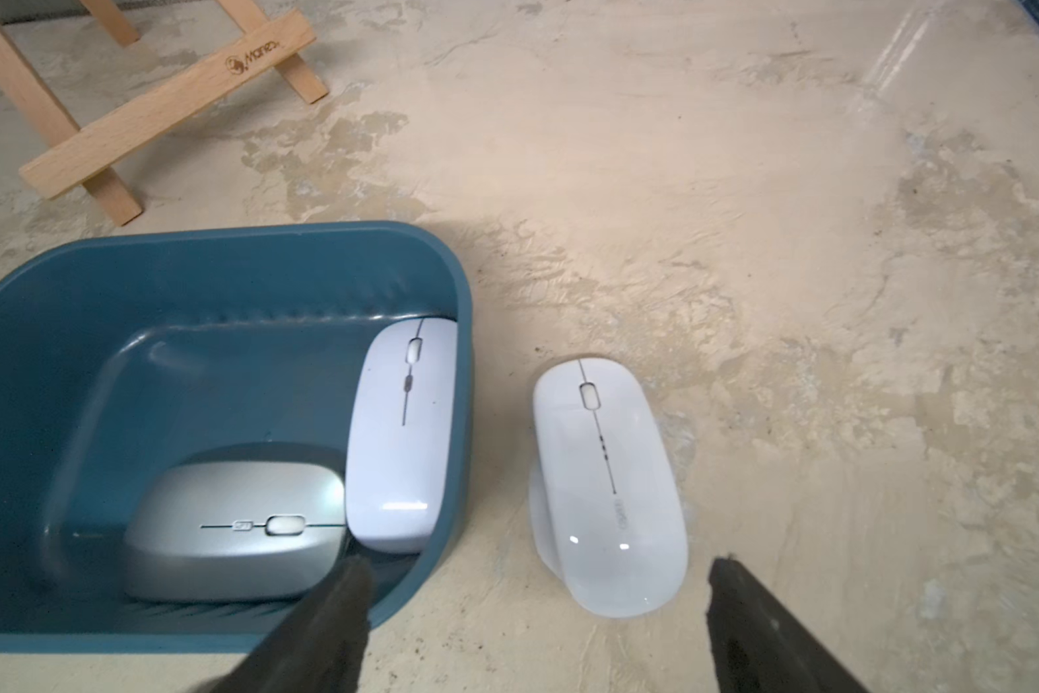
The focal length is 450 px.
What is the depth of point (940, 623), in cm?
18.9
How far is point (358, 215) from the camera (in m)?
0.31
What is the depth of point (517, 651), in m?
0.20
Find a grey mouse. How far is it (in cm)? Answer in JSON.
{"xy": [235, 530], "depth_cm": 19.9}
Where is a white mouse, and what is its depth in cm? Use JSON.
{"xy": [606, 510], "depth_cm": 18.8}
